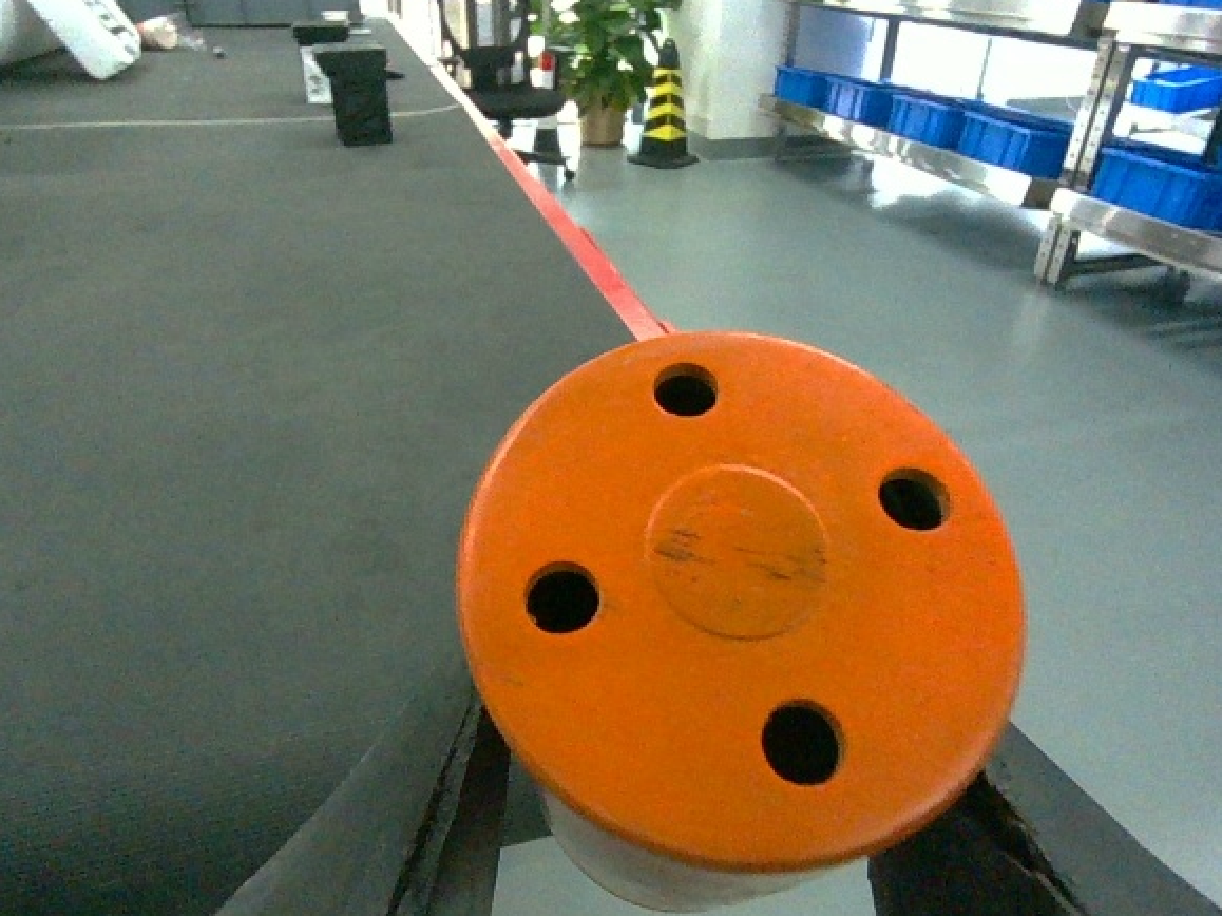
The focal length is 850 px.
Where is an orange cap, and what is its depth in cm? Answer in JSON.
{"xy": [743, 589], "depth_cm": 6.5}
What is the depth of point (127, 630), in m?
0.398
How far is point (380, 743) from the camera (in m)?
0.075
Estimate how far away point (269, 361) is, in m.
0.652
